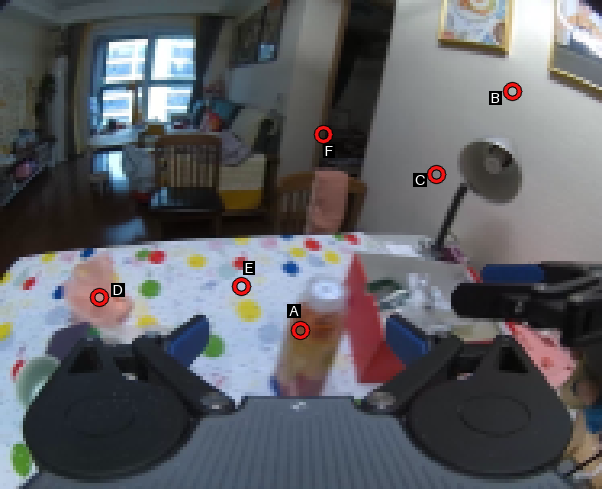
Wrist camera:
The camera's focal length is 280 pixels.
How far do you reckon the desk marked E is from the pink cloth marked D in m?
~0.270 m
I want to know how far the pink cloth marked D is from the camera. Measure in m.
Roughly 0.363 m from the viewpoint.
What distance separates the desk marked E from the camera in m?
Estimated at 0.538 m.
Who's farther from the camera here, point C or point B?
The more distant is point C.
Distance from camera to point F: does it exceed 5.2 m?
No
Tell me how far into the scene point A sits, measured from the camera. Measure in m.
The depth is 0.288 m.
